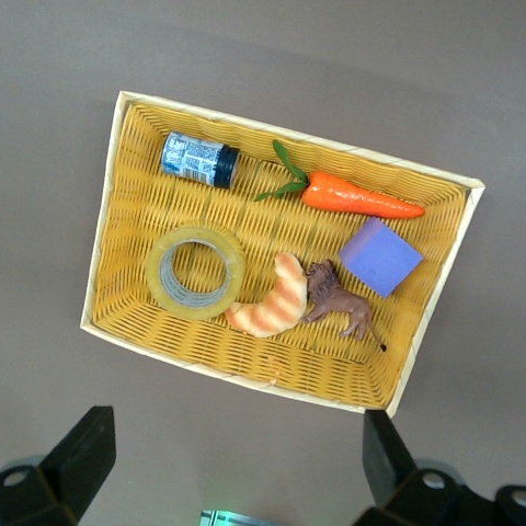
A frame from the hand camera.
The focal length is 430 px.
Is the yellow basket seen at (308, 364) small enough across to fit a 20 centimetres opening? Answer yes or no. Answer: No.
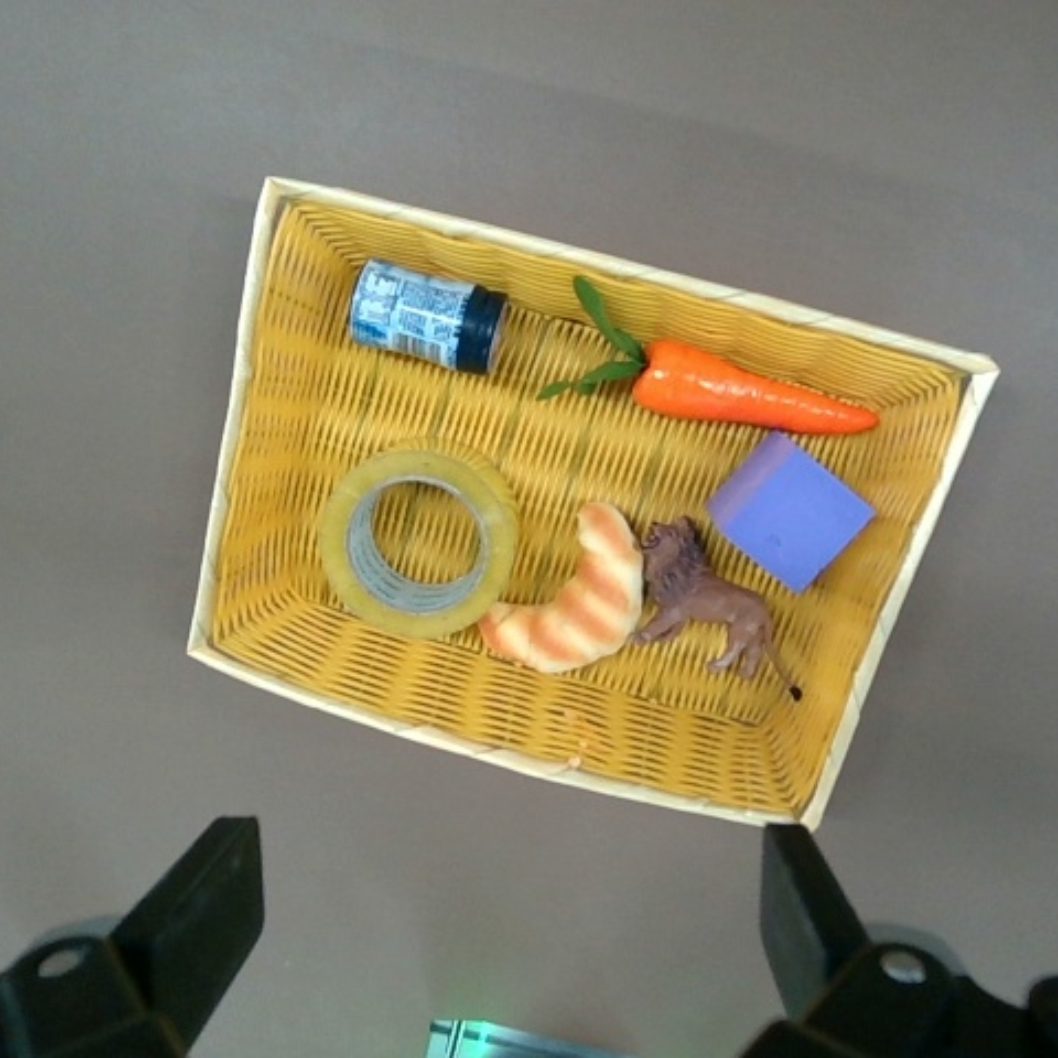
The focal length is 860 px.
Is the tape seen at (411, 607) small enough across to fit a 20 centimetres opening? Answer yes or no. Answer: Yes.
